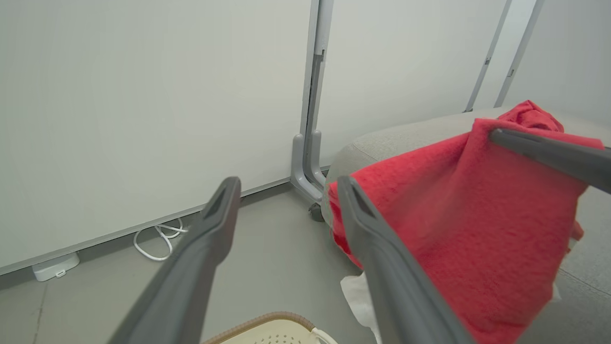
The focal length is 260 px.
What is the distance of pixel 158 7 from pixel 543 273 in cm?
67.9

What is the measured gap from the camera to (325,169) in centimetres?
104.5

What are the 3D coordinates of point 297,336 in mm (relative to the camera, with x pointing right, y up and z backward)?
(-13, -275, -431)

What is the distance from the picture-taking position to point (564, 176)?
0.16m

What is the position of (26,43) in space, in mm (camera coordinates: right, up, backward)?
(-479, 220, -392)

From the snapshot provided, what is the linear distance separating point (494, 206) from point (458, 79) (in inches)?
52.25

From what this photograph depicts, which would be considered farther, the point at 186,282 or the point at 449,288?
the point at 449,288

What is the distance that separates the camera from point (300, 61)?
2.426 ft

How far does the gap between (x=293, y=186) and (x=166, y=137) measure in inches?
20.75

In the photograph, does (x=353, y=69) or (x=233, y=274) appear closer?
(x=233, y=274)

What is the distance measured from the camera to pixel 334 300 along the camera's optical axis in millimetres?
632

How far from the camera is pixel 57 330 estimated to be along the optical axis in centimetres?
50.0

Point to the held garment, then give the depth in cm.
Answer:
(460,220), 20.6 cm

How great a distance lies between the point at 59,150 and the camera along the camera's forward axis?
19.37 inches

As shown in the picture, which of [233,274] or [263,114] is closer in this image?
[233,274]

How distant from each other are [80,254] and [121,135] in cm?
38.5

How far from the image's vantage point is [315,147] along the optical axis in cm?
93.9

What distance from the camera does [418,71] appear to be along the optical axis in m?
1.06
